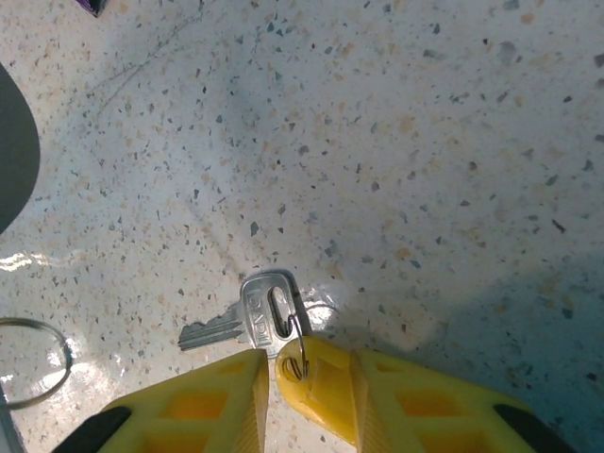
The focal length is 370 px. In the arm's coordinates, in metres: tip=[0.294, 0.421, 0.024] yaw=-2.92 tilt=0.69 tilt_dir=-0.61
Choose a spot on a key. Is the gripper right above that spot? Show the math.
Key: at (257, 316)
Where the gripper would land: (324, 357)
Offset right in the image ≈ -0.025 m
Offset up in the image ≈ 0.009 m
Image right, in the arm's axes = (cos(yaw), sin(yaw)) = (cos(-2.92), sin(-2.92)) = (-0.976, -0.220)
Image up, in the arm's axes = (-sin(yaw), cos(yaw)) = (0.220, -0.976)
Move = offset right × image right + offset up × image up = -0.025 × (-0.976, -0.220) + 0.009 × (0.220, -0.976) = (0.026, -0.003) m
Goal = tip + move = (0.294, 0.421) + (0.026, -0.003) = (0.320, 0.418) m
Distance to move = √(0.026² + (-0.003)²) = 0.026 m
Lined up (within 0.02 m)? 0.026 ≥ 0.02, so no
